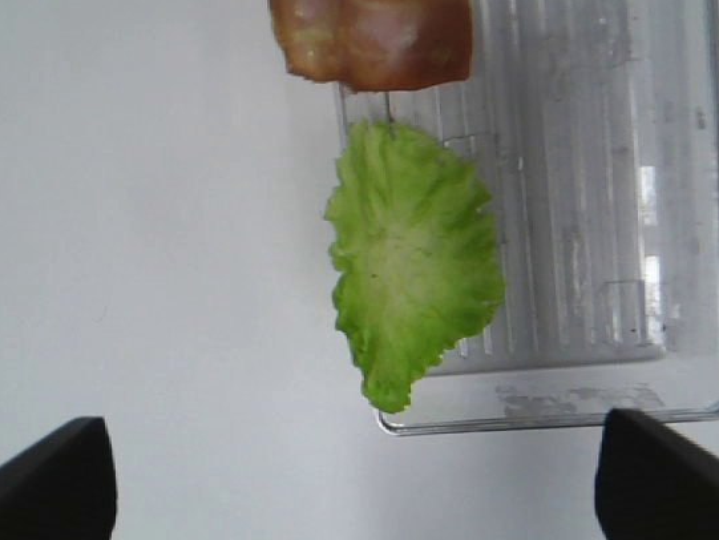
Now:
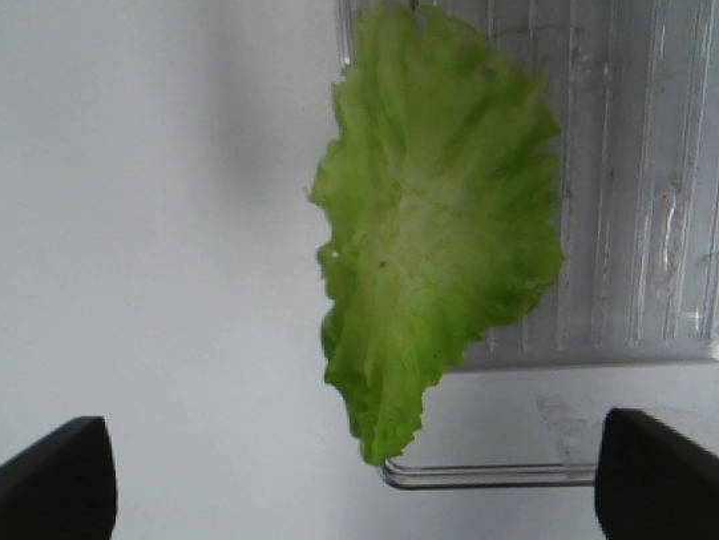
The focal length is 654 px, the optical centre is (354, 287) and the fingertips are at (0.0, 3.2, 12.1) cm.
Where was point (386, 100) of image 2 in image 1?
[372, 175]
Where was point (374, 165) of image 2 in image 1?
[364, 210]
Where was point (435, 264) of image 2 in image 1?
[414, 287]
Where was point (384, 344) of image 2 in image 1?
[377, 328]
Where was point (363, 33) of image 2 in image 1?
[354, 133]
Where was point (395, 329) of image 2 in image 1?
[386, 324]
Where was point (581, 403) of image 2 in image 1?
[526, 388]
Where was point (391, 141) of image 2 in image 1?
[377, 201]
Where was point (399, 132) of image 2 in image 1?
[383, 196]
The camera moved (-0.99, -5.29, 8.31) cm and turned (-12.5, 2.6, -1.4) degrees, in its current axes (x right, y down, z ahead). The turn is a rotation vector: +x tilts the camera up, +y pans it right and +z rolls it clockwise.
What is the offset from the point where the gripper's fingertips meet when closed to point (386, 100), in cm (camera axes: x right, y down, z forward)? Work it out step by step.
Match in image 1: (372, 175)
Lens distortion: small
Without the rotation = (372, 175) rotated by (12.5, -2.6, 1.4) degrees = (347, 20)
Parallax in y = 20 - 100 = -80 px
Pixels from centre = 20 - 287 = -267 px
Depth = (focal length * move down - pixels from centre * move ahead) / parallax = (654 * (-5.29) - (-267) * 8.31) / (-80) = (-3459.66 - (-2218.77)) / (-80) = -1240.89 / (-80) = 15.5 cm
Right of the camera = (x - centre x) * depth / focal length = (386 - 354) * 15.5 / 654 = 0.8 cm
Down from the camera = (y - centre y) * depth / focal length = (100 - 287) * 15.5 / 654 = -4.4 cm
From the fingertips = (right, down, depth) - fingertips = (0.8, -4.4, 15.5) - (0.0, 3.2, 12.1) = (0.8, -7.6, 3.4) cm
Is that point where the fingertips would close? no
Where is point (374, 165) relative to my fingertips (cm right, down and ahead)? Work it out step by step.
Match in image 1: (364, 210)
Lens distortion: small
Without the rotation = (364, 210) rotated by (12.5, -2.6, 1.4) degrees = (338, 59)
Parallax in y = 59 - 165 = -106 px
Pixels from centre = 59 - 287 = -228 px
Depth = (focal length * move down - pixels from centre * move ahead) / parallax = (654 * (-5.29) - (-228) * 8.31) / (-106) = (-3459.66 - (-1894.68)) / (-106) = -1564.98 / (-106) = 14.8 cm
Right of the camera = (x - centre x) * depth / focal length = (374 - 354) * 14.8 / 654 = 0.5 cm
Down from the camera = (y - centre y) * depth / focal length = (165 - 287) * 14.8 / 654 = -2.8 cm
From the fingertips = (right, down, depth) - fingertips = (0.5, -2.8, 14.8) - (0.0, 3.2, 12.1) = (0.5, -6.0, 2.7) cm
Is that point where the fingertips would close? no
